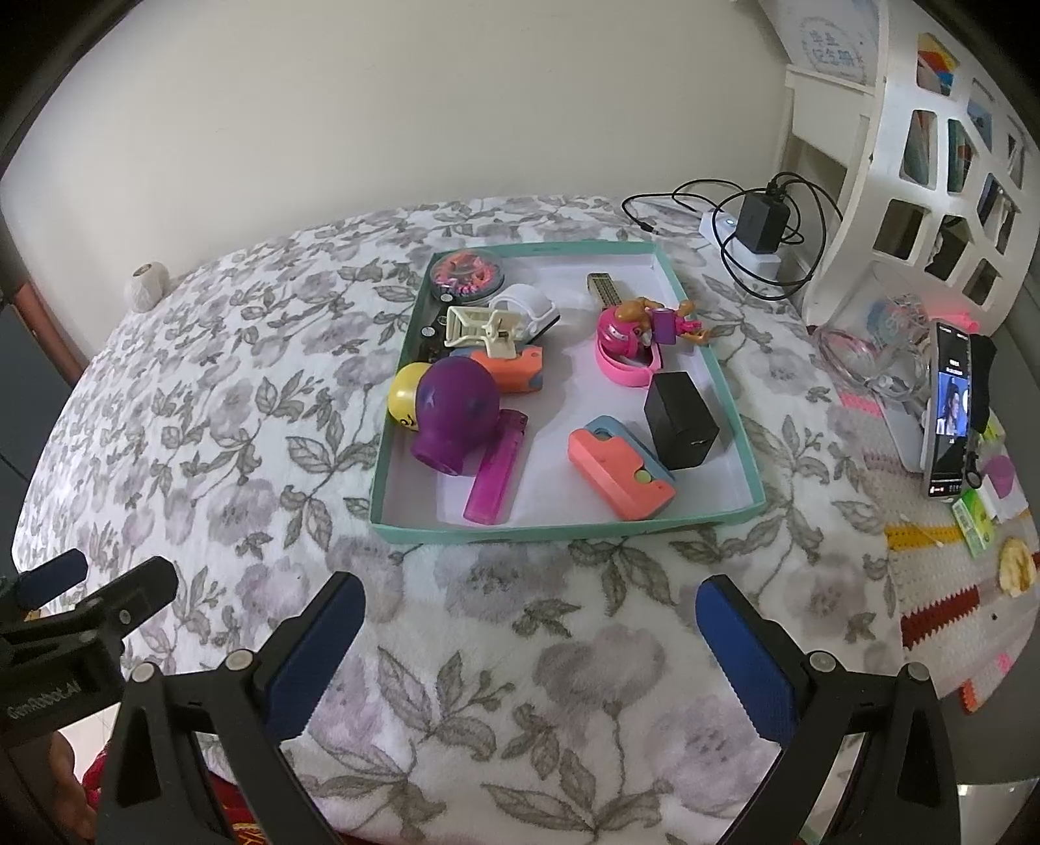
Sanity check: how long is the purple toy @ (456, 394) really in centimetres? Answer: 7.3
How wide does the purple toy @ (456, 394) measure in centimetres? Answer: 5.0
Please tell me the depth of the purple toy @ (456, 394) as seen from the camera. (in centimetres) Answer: 23.0
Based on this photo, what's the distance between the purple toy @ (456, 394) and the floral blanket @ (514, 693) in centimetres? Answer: 17.3
